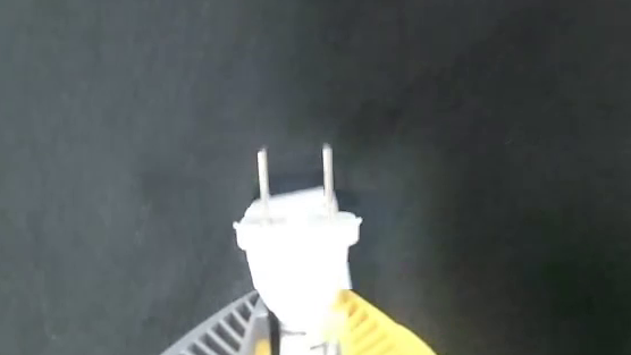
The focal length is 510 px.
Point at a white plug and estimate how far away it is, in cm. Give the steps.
Pixel: (296, 237)
Endpoints: (253, 280), (347, 251)
Apparent span = √((347 - 253)² + (280 - 251)²) = 98 px
Physical span ≈ 2.4 cm
Depth = focal length × physical span / apparent span = 510 × 2.4 / 98 = 12.5 cm
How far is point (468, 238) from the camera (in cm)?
17.6
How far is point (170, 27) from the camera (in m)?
0.166
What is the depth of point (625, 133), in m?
0.165
